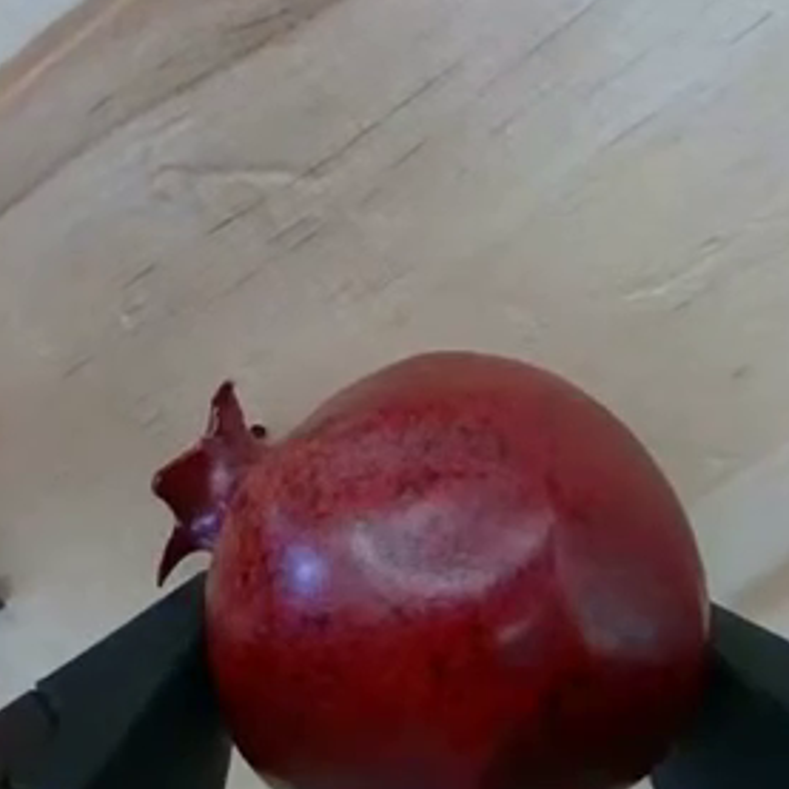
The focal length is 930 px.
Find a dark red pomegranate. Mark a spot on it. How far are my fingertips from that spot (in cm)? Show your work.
Where the fingertips would meet: pixel (425, 618), depth ≈ 11.0 cm
Dark red pomegranate: pixel (457, 588), depth ≈ 7.0 cm
Forward = object depth - fingertip depth = 7.0 - 11.0 = -4.0 cm
Right of the fingertips ≈ -0.1 cm
Down from the fingertips ≈ -0.9 cm
Straight-line distance = √(forward² + right² + down²) = √((-4.0)² + (-0.1)² + (-0.9)²) = 4.1 cm
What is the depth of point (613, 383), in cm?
11.3
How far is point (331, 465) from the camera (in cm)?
7.6
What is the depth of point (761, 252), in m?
0.109
